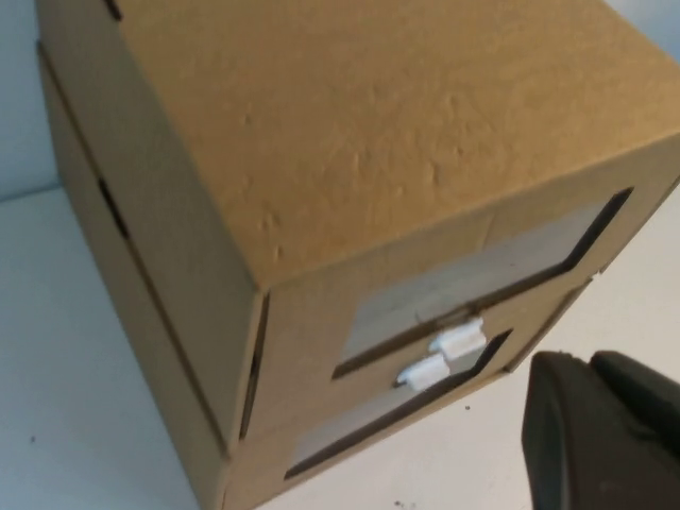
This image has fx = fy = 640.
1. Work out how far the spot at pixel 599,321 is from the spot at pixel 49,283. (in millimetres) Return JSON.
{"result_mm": 414}
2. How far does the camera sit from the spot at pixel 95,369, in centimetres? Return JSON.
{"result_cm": 42.7}
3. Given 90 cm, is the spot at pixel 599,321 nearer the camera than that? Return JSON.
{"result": true}
